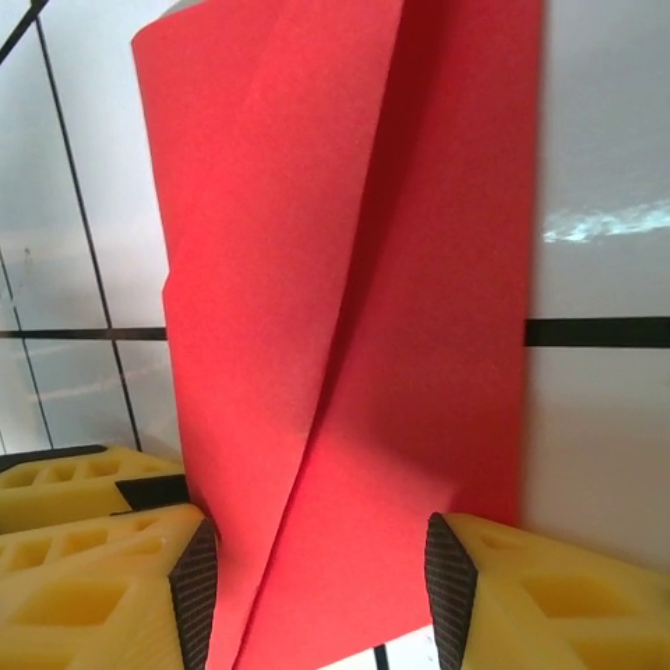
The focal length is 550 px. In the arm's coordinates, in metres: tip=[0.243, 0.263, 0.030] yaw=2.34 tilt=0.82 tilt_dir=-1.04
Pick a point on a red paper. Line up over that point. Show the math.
Red paper: pixel (345, 145)
Spot straight below the gripper: (386, 503)
Offset right in the image ≈ -0.006 m
Offset up in the image ≈ 0.064 m
Image right, in the arm's axes = (cos(yaw), sin(yaw)) = (cos(2.34), sin(2.34)) = (-0.696, 0.718)
Image up, in the arm's axes = (-sin(yaw), cos(yaw)) = (-0.718, -0.696)
Move = offset right × image right + offset up × image up = -0.006 × (-0.696, 0.718) + 0.064 × (-0.718, -0.696) = (-0.042, -0.049) m
Goal = tip + move = (0.243, 0.263) + (-0.042, -0.049) = (0.201, 0.214) m
Length of the move = √((-0.042)² + (-0.049)²) = 0.065 m
Already lined up (within 0.02 m)? 0.065 ≥ 0.02, so no
